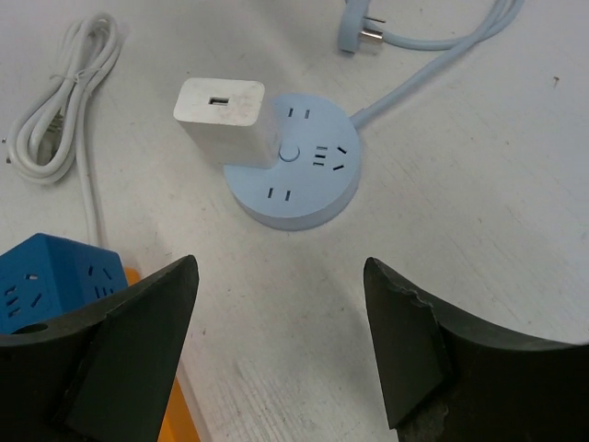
### Operator question: is the plug at (352, 32) on the right of the gripper? Reply YES or NO.
YES

### Need depth of the white adapter at (225, 114) from the camera. Round it.
about 21 cm

### What's the left-right separation from the fingertips to the white adapter at (225, 114)? Round it.
3 cm to the left

### remaining fingertip advance to the plug at (352, 32)? Round it.
about 22 cm

